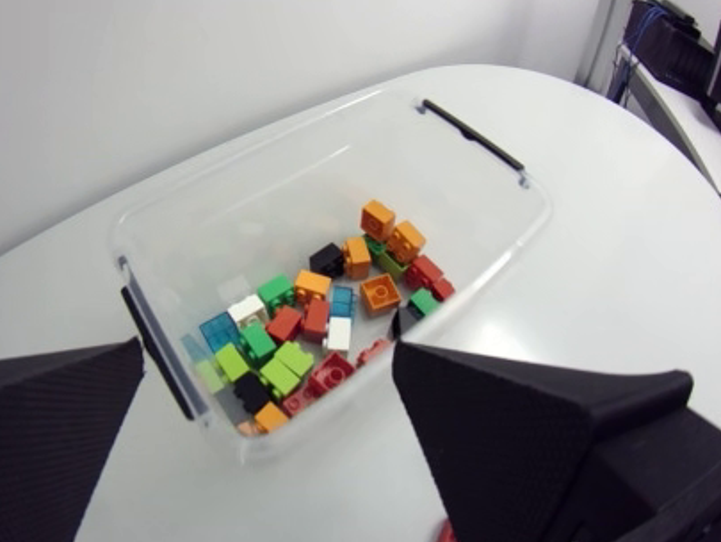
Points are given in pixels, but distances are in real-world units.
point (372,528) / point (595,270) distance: 41.1 centimetres
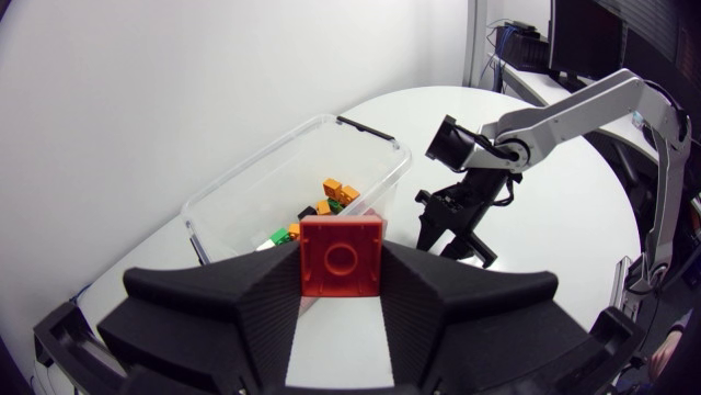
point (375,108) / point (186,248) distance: 66.4 centimetres
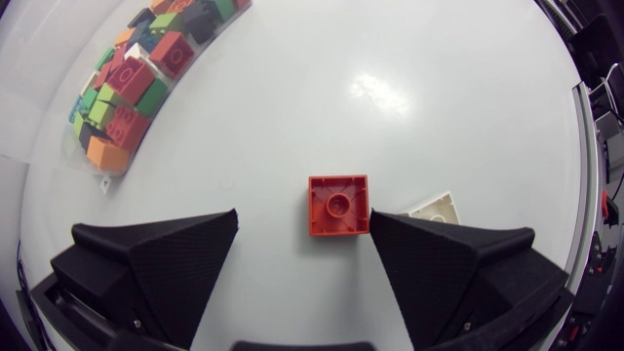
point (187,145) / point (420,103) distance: 18.1 centimetres
